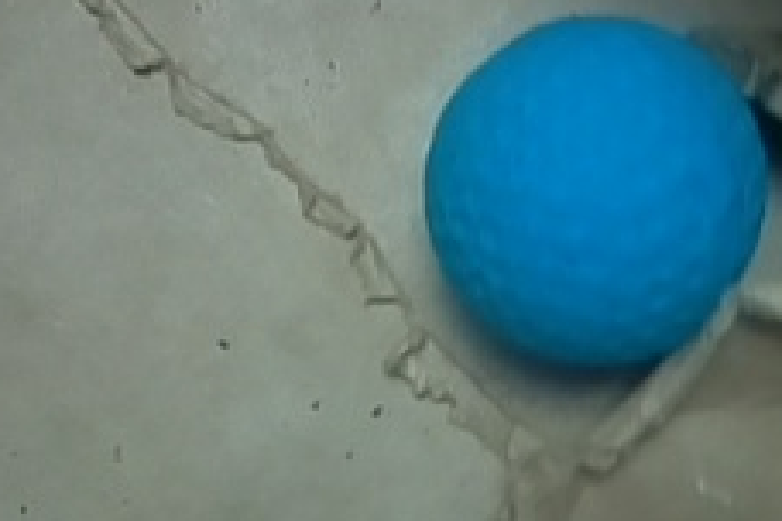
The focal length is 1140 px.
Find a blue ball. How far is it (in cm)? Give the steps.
Pixel: (598, 166)
Endpoints: (475, 313), (719, 68)
Size in pixels = √((719 - 475)² + (313 - 68)²) = 346 px
Actual size ≈ 3.8 cm
Distance from the camera = focal length × actual size / size in pixels = 1140 × 3.8 / 346 = 12.5 cm
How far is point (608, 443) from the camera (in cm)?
13.8
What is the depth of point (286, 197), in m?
0.152
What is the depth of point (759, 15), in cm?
15.2
